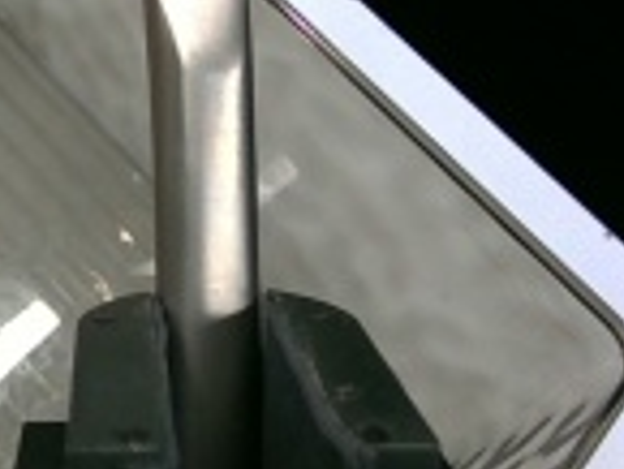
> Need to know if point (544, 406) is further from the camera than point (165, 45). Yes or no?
yes
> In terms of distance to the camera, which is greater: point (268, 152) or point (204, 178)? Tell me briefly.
Point (268, 152) is the more distant one.
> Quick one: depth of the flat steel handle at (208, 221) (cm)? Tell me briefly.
The camera is 9 cm from the flat steel handle at (208, 221).
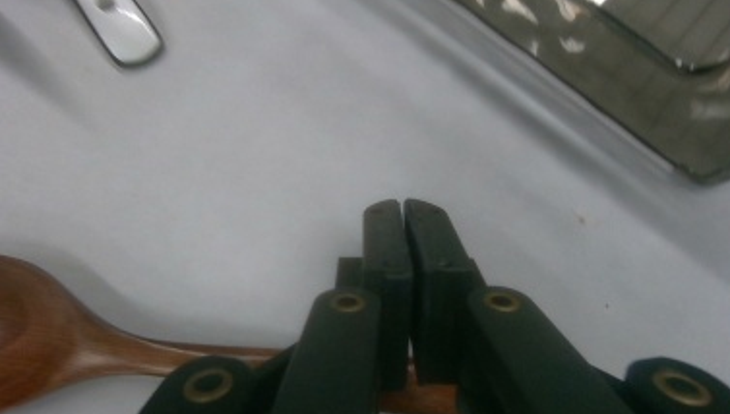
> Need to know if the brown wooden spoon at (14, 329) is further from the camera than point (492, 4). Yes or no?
no
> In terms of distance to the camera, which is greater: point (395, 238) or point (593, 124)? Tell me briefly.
Point (593, 124) is the more distant one.
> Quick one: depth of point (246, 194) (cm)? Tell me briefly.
The camera is 13 cm from point (246, 194).
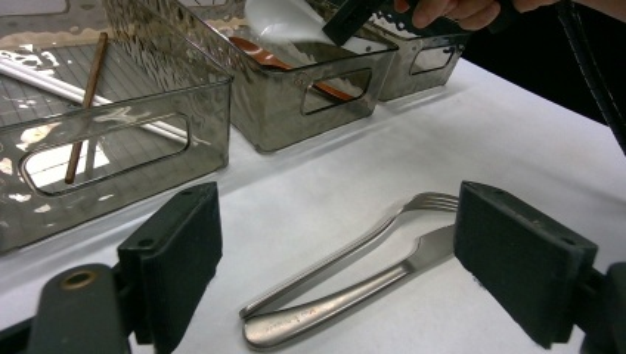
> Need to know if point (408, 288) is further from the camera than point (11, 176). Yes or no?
yes
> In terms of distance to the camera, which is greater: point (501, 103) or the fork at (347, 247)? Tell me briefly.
Point (501, 103) is the more distant one.
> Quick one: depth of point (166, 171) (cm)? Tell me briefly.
The camera is 21 cm from point (166, 171).
